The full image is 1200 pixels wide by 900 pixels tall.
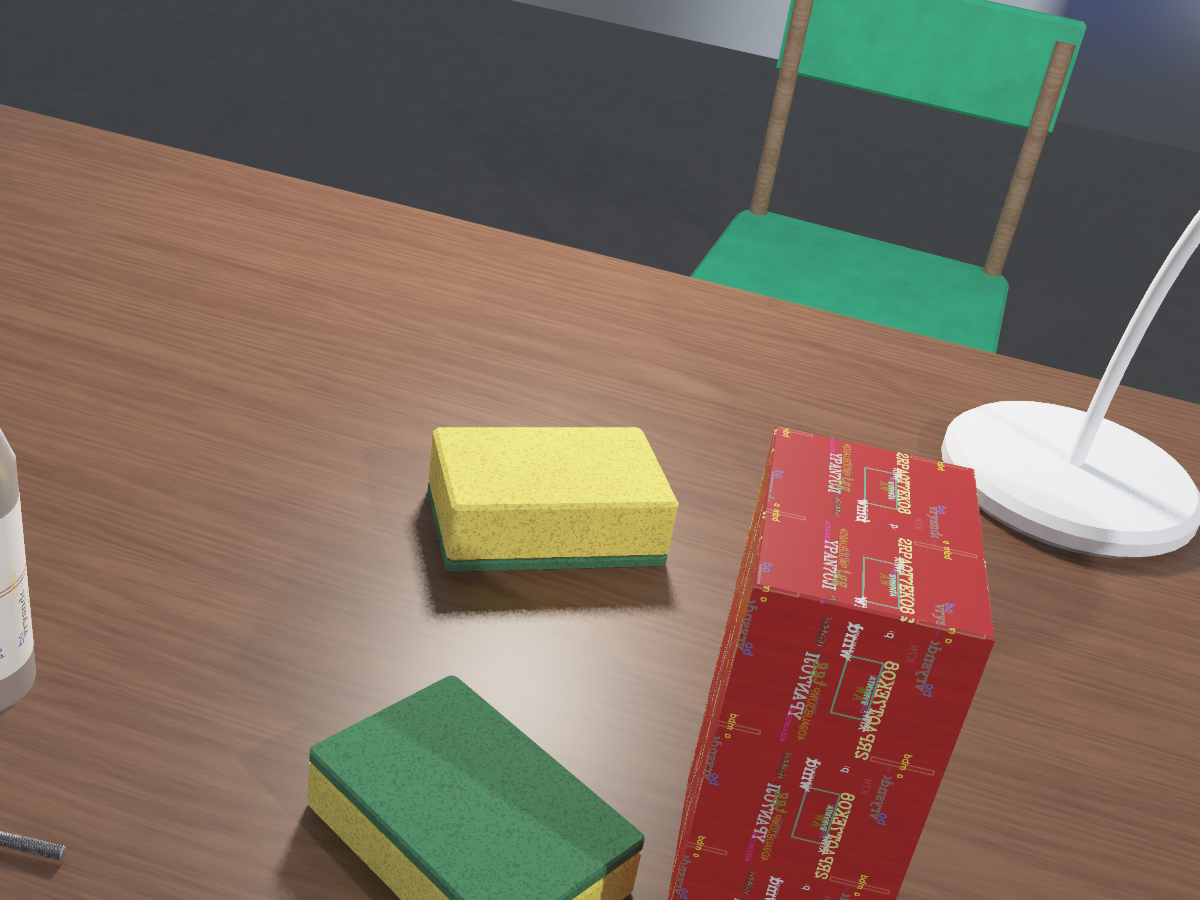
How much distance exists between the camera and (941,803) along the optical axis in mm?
551

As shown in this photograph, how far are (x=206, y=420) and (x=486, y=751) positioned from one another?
300mm

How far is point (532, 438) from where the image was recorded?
673 mm

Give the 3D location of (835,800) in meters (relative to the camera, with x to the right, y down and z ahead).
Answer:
(0.072, 0.107, 0.413)

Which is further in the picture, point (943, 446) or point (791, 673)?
point (943, 446)

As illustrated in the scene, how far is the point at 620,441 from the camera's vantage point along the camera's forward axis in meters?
0.683

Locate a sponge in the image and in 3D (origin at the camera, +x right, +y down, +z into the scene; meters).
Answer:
(467, 806), at (-0.046, 0.125, 0.474)

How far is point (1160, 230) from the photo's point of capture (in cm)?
383.7

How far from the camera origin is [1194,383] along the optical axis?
2.985 metres

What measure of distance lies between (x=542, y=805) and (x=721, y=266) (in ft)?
5.130

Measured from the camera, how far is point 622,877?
0.474 metres

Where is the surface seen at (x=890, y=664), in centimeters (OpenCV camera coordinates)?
(8.2, 6.1, 38.4)

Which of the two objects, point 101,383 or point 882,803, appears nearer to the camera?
point 882,803

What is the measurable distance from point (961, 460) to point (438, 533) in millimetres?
304

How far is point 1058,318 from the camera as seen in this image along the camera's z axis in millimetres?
3186

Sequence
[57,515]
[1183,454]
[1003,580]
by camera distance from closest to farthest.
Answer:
1. [57,515]
2. [1003,580]
3. [1183,454]

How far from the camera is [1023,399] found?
875 mm

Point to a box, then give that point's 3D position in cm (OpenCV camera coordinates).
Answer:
(836, 676), at (6.8, 6.5, 39.0)

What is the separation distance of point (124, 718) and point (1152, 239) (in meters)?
3.729
